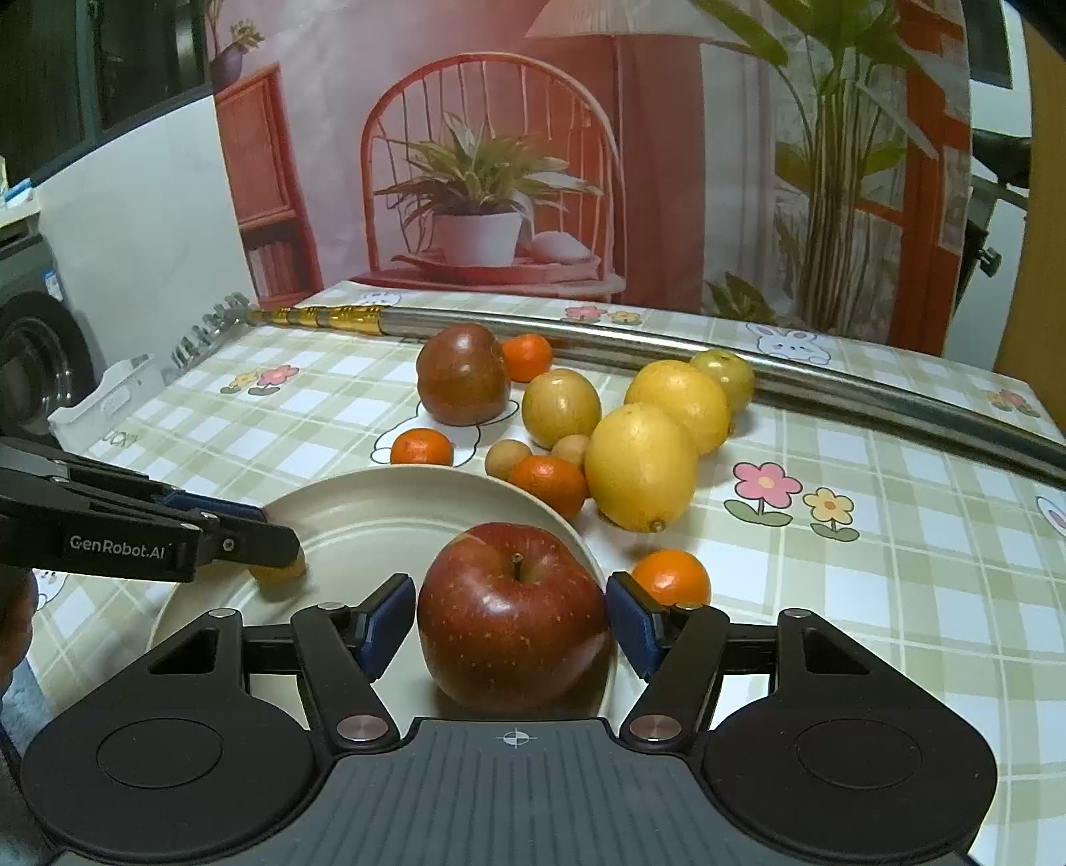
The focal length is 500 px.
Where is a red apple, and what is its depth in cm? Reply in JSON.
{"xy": [512, 617], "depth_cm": 11.8}
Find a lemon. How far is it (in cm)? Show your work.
Location: (641, 461)
Edge pixels: (596, 427), (684, 510)
Span in pixels = sqrt((684 - 596)**2 + (510 - 427)**2) = 121 px
Real span ~ 5.6 cm
Distance = focal length * real span / span in pixels = 500 * 5.6 / 121 = 23.1 cm
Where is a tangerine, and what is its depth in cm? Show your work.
Location: (424, 443)
Edge pixels: (393, 445), (453, 447)
Span in pixels = sqrt((453 - 393)**2 + (447 - 445)**2) = 60 px
Real span ~ 3.4 cm
Distance = focal length * real span / span in pixels = 500 * 3.4 / 60 = 28.3 cm
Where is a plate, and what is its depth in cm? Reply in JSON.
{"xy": [368, 524], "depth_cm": 24.7}
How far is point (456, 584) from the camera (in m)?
0.126
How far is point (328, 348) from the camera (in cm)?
46.9
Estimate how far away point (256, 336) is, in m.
0.531
